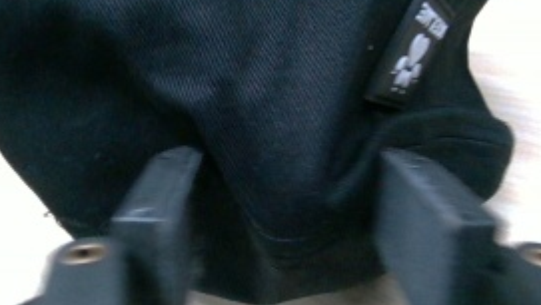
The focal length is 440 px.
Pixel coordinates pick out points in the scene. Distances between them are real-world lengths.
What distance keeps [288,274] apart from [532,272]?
55 mm

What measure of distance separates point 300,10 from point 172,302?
5.7 centimetres

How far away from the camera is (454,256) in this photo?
6.9 centimetres

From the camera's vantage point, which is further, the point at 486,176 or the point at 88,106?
the point at 486,176

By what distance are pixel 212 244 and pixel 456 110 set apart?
0.230ft

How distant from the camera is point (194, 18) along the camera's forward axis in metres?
0.080

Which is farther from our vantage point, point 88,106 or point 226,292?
point 226,292

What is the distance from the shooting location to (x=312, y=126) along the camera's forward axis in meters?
0.086

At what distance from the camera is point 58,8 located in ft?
0.255

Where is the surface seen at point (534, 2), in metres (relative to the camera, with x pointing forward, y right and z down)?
(0.360, 0.212, -0.121)

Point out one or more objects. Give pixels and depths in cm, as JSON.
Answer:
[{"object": "small label", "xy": [412, 46], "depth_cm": 9.3}, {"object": "crown fabric", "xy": [222, 56], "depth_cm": 8.2}]

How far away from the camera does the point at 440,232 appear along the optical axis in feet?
0.232

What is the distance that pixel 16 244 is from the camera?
211mm

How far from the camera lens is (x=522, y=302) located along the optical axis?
0.199 ft

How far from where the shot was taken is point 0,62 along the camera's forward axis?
87 millimetres

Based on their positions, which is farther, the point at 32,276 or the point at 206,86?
the point at 32,276

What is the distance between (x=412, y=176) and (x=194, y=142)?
4.4 centimetres

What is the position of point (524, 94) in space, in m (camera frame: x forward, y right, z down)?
(0.253, 0.143, -0.033)
